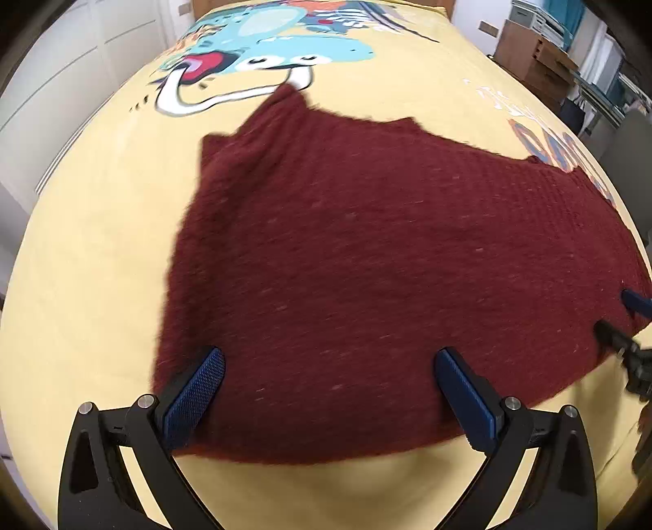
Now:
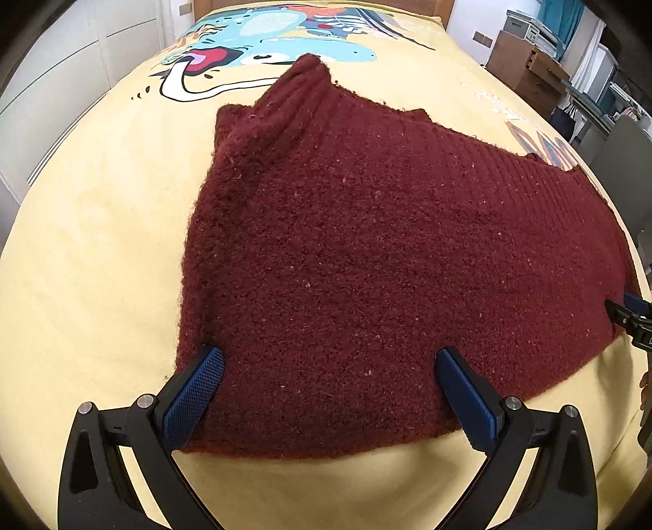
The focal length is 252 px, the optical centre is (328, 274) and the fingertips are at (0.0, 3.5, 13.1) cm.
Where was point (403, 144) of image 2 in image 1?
[382, 161]
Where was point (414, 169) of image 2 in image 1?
[390, 187]
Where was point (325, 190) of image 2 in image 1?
[300, 215]
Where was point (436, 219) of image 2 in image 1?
[409, 238]
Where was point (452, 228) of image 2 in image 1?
[425, 246]
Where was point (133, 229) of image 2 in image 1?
[130, 245]
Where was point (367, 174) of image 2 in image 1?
[341, 197]
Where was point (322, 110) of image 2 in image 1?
[301, 134]
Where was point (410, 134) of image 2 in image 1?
[391, 149]
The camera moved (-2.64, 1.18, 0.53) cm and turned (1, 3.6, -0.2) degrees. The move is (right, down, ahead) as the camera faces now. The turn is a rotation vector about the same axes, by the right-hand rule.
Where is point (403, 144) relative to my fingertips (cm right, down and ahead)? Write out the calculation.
Same point in image 1: (382, 161)
Lens distortion: too large to triangulate
Depth ≈ 16.2 cm
Right of the camera ≈ 5.5 cm
Down from the camera ≈ -9.6 cm
Offset = (right, down, depth) - fingertips = (5.5, -9.6, 16.2) - (0.0, 3.5, 13.1) = (5.5, -13.1, 3.1) cm
Is that point where the fingertips would close? no
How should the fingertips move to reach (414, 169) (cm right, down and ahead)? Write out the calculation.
Same point in image 1: (390, 187)
Lens distortion: too large to triangulate
Depth ≈ 15.2 cm
Right of the camera ≈ 5.8 cm
Down from the camera ≈ -7.1 cm
Offset = (right, down, depth) - fingertips = (5.8, -7.1, 15.2) - (0.0, 3.5, 13.1) = (5.8, -10.6, 2.1) cm
Is that point where the fingertips would close? no
